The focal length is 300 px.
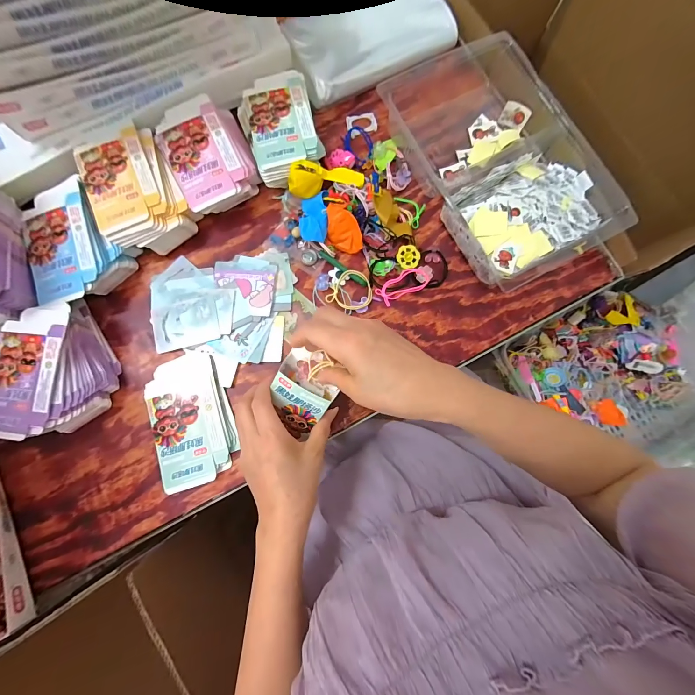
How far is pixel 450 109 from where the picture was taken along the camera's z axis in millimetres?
455

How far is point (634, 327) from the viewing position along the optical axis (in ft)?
2.139

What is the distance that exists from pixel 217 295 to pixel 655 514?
1.574 feet

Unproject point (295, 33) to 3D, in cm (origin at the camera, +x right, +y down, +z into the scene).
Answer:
(-8.0, -48.2, 46.3)

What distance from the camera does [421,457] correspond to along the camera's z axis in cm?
37.8

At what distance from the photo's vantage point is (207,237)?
1.409 ft

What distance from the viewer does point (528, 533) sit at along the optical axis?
22.0 centimetres

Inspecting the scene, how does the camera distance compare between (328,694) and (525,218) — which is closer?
(328,694)

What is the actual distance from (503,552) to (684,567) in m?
0.106

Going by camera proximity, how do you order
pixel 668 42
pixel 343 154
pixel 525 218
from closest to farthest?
pixel 525 218 → pixel 343 154 → pixel 668 42

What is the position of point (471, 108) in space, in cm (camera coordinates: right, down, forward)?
(19.1, -37.1, 46.7)

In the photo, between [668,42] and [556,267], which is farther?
[668,42]

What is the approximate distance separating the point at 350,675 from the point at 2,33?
625 millimetres

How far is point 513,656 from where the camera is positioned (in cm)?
17.2

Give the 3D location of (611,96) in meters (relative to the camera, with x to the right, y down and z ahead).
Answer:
(0.542, -0.515, 0.620)

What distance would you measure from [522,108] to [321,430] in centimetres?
53.0

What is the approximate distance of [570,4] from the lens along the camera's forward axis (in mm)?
601

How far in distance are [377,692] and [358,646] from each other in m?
0.025

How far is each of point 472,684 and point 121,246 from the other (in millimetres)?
531

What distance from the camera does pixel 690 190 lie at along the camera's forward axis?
0.555 meters

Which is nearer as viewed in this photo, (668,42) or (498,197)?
(498,197)

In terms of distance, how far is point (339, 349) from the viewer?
23.9cm

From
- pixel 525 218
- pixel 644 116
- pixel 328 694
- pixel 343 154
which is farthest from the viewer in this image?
pixel 644 116
